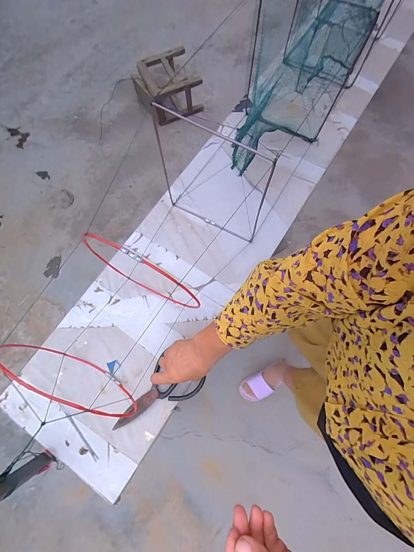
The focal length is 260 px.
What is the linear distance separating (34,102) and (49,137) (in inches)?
10.88

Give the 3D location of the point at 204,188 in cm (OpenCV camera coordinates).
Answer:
(-0.6, -21.5, 62.7)

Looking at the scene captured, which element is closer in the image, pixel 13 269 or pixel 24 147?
pixel 13 269

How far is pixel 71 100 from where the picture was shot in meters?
1.576

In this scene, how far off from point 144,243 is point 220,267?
18.4 centimetres

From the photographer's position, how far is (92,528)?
1015 mm

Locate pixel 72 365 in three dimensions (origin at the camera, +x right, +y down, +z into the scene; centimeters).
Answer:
(-27.4, 18.2, 52.2)

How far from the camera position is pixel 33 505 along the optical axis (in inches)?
40.14

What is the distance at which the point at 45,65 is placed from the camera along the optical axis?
1.632 m

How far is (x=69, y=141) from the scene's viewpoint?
4.978 ft

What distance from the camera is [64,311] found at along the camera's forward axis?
1.266 meters

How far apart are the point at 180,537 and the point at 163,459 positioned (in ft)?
0.908

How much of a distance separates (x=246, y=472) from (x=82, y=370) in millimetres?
900

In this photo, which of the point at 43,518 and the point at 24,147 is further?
the point at 24,147

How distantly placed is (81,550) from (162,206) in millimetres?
1344

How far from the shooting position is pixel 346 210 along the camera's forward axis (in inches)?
57.78

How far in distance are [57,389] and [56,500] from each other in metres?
0.907

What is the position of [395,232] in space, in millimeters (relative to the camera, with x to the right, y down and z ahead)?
(132, -30, 180)

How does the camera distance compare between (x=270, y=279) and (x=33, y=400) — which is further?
(x=33, y=400)

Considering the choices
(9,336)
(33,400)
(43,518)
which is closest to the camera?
(33,400)

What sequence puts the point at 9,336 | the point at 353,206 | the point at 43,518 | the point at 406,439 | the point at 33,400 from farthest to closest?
1. the point at 353,206
2. the point at 9,336
3. the point at 43,518
4. the point at 33,400
5. the point at 406,439

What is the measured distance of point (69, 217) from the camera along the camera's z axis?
4.581ft

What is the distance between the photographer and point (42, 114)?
5.065 feet
